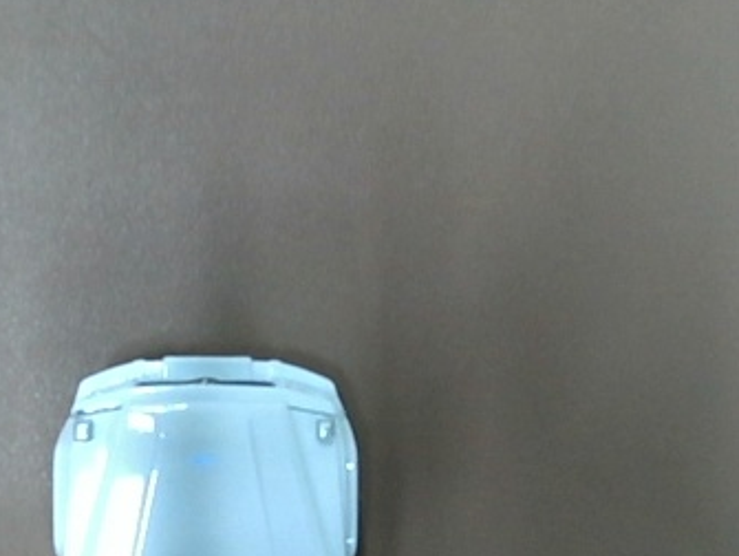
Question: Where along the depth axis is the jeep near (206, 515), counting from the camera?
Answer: Estimated at 12.7 cm.

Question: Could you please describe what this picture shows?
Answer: It shows the front part of a shiny, pale blue object that looks like a toy vehicle, on a plain brownish-grey surface.

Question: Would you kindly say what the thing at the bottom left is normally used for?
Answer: It looks like a toy vehicle, which is normally used for play.

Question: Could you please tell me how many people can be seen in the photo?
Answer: None are visible.

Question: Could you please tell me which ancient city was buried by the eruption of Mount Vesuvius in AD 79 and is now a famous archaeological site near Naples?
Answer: The city was Pompeii, although nearby Herculaneum was buried as well.

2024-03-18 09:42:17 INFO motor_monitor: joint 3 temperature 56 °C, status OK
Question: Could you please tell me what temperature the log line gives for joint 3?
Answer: The log line gives a temperature of 56 °C for joint 3.

